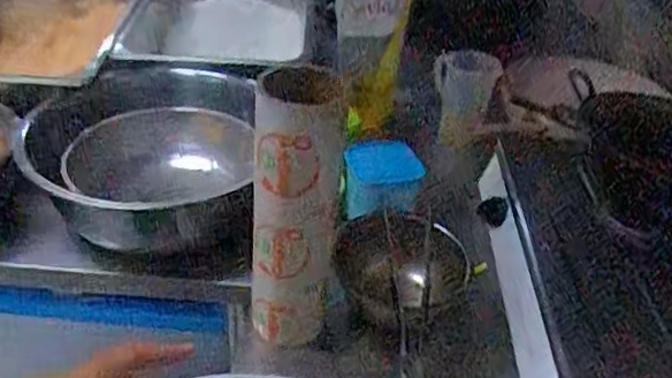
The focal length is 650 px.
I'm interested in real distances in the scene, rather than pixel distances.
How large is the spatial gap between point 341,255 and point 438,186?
0.19 m

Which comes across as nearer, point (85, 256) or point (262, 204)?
point (262, 204)

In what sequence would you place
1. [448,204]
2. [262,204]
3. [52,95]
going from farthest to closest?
[52,95], [448,204], [262,204]

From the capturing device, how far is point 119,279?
975 millimetres

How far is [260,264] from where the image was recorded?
28.98 inches

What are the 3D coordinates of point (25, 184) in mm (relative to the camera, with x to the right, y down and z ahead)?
(-433, -6, 907)

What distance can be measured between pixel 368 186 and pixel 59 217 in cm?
44.0

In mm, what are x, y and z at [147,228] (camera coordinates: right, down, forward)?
(-253, 53, 872)

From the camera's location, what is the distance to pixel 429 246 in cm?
85.2

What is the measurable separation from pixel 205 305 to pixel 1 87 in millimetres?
604

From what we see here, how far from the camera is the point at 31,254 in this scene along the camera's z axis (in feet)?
3.06

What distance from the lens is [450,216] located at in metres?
0.88

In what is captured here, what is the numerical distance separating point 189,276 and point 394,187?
1.102 ft

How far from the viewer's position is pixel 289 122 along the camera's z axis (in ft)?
2.00

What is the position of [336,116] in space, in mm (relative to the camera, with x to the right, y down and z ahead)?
(1, -71, 642)

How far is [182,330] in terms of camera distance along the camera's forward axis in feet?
3.37

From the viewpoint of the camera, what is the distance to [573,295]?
0.72 metres

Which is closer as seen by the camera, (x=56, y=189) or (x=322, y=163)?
(x=322, y=163)

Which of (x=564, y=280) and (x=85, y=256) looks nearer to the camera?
(x=564, y=280)

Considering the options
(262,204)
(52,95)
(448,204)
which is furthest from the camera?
(52,95)

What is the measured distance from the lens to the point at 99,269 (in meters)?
0.96

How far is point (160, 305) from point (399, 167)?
44.3cm

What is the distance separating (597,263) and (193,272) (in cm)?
54.3
